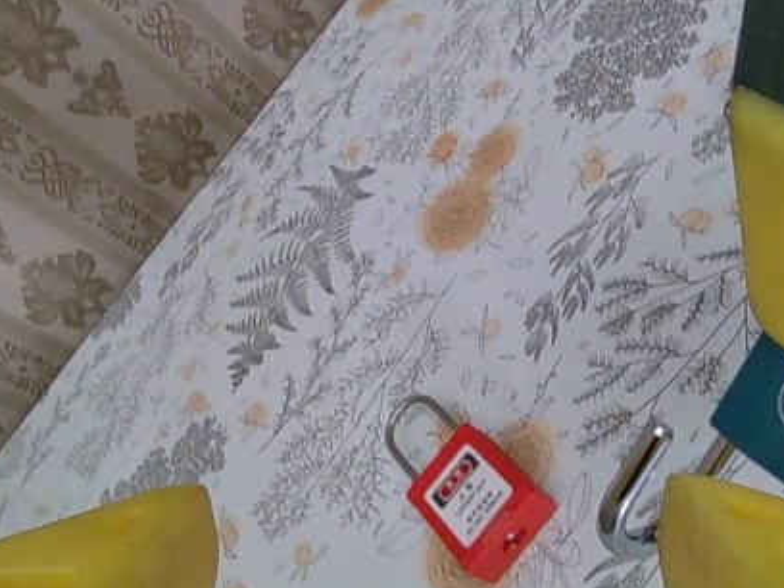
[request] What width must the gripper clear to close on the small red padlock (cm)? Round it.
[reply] About 4cm, judging by the image.
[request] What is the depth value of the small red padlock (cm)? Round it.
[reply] The small red padlock sits about 27cm away.
